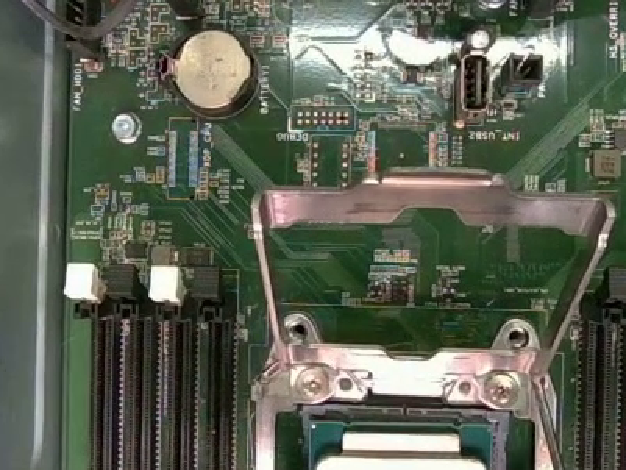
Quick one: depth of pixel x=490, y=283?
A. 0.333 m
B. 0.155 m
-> B
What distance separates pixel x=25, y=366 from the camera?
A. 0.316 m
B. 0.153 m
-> B
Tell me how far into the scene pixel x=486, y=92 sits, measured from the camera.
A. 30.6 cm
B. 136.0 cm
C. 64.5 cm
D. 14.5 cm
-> D
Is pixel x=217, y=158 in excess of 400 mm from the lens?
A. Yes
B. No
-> B
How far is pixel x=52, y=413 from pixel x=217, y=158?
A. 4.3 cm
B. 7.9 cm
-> B
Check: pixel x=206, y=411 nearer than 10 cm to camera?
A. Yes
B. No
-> B
